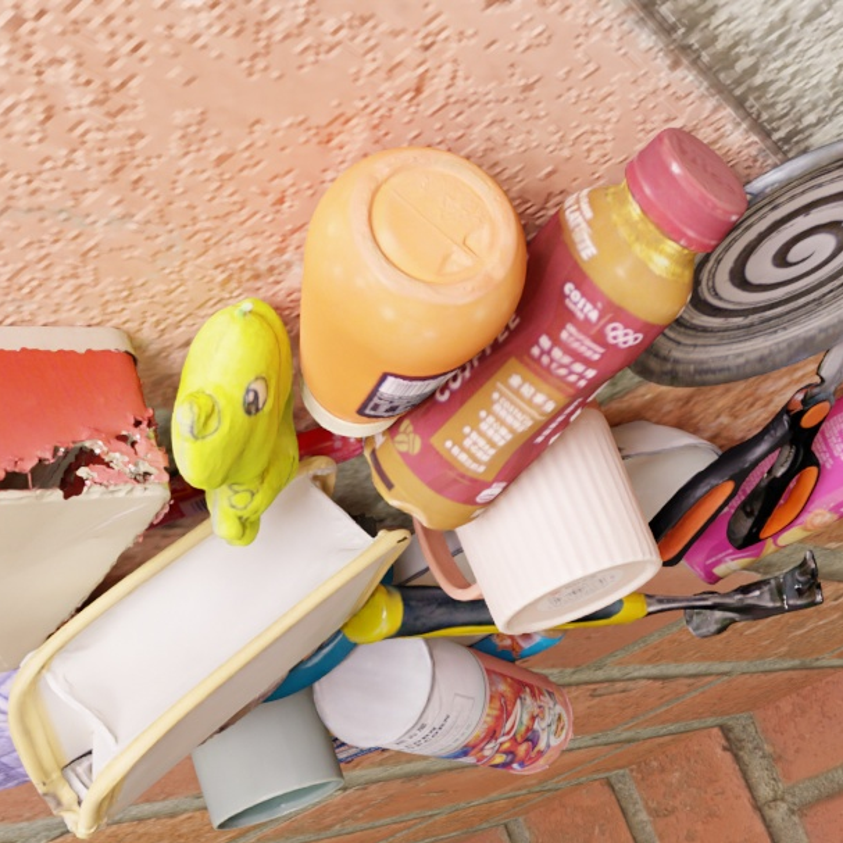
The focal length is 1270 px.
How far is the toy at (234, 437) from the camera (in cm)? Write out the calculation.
Edges: (228, 306), (245, 545)
True span across the view ≈ 8.3 cm
Span in pixels = sqrt((245 - 228)^2 + (545 - 306)^2) = 240 px
Depth = focal length * true span / span in pixels = 1270 * 8.3 / 240 = 43.9 cm
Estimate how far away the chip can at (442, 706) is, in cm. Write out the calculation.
Edges: (313, 686), (573, 728)
True span across the view ≈ 15.7 cm
Span in pixels = sqrt((573 - 313)^2 + (728 - 686)^2) = 263 px
Depth = focal length * true span / span in pixels = 1270 * 15.7 / 263 = 75.8 cm
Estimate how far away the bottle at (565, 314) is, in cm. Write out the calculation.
Edges: (715, 154), (397, 509)
True span across the view ≈ 17.6 cm
Span in pixels = sqrt((715 - 397)^2 + (509 - 154)^2) = 477 px
Depth = focal length * true span / span in pixels = 1270 * 17.6 / 477 = 46.9 cm
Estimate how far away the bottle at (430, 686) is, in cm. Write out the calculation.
Edges: (319, 680), (527, 670)
True span across the view ≈ 14.6 cm
Span in pixels = sqrt((527 - 319)^2 + (680 - 670)^2) = 208 px
Depth = focal length * true span / span in pixels = 1270 * 14.6 / 208 = 89.1 cm
